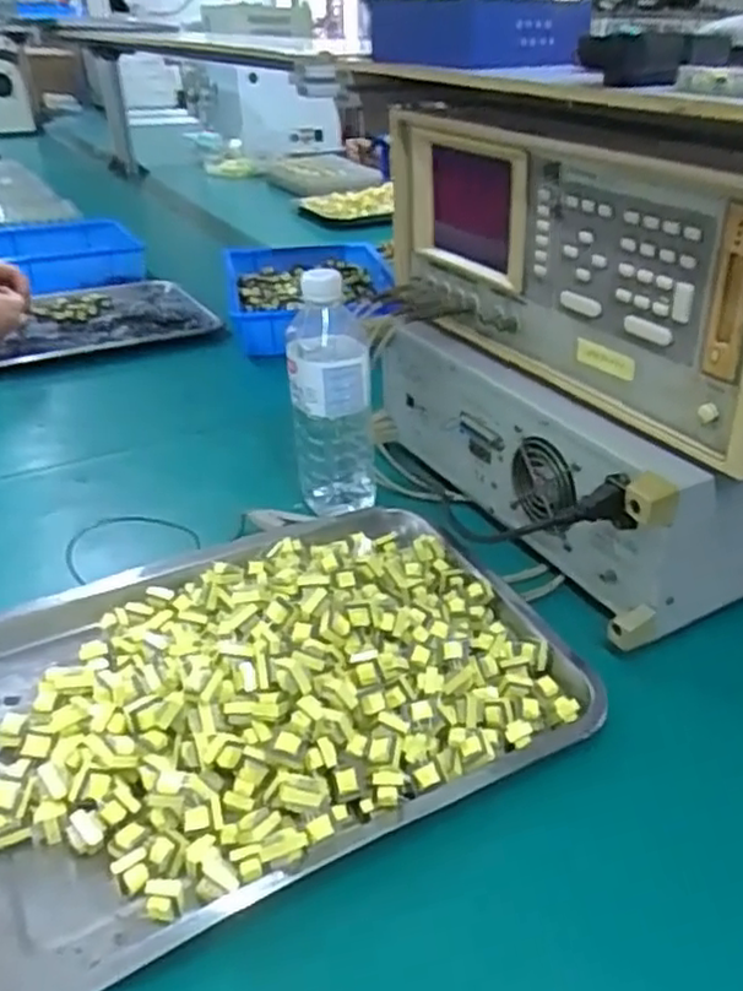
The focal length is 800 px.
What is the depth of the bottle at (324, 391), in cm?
68.9
